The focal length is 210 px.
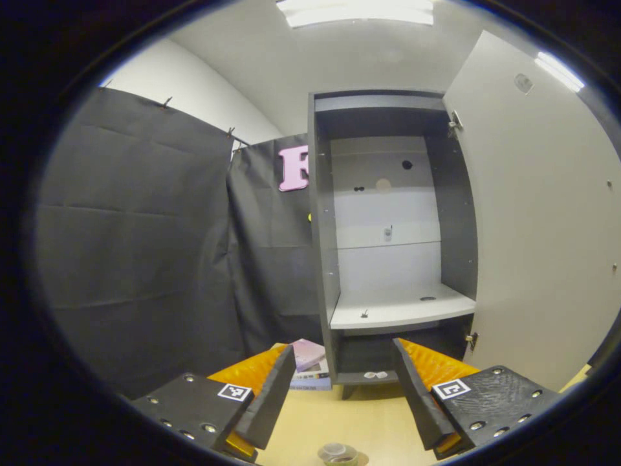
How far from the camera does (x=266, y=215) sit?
3.020ft

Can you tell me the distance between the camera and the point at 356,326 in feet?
1.031

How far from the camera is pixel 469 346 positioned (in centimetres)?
25.0

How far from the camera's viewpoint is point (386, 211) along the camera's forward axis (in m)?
0.535

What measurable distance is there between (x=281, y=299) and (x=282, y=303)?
18mm

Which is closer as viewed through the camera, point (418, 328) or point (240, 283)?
point (418, 328)

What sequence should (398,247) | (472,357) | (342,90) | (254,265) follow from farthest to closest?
(254,265) → (398,247) → (342,90) → (472,357)

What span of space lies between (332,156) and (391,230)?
293 mm

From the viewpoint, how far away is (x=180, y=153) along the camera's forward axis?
2.517ft

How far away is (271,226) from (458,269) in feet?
2.466

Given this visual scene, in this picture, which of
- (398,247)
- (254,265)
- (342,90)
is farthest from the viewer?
(254,265)

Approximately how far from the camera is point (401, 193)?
52.7 centimetres

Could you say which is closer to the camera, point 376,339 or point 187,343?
point 376,339

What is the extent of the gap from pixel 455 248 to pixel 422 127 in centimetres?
37.6

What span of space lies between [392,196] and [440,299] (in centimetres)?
33.5

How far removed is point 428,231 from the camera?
506 millimetres

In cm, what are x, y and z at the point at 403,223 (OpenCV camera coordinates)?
(25.2, -3.0, 52.4)

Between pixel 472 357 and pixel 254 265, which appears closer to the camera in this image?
pixel 472 357

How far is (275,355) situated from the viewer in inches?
4.47

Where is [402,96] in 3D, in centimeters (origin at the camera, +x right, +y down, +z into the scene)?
(19.3, -35.5, 33.5)

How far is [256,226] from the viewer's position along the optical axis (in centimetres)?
92.1

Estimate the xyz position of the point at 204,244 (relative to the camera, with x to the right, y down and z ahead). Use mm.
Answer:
(-473, 57, 837)

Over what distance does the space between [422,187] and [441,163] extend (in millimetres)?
109
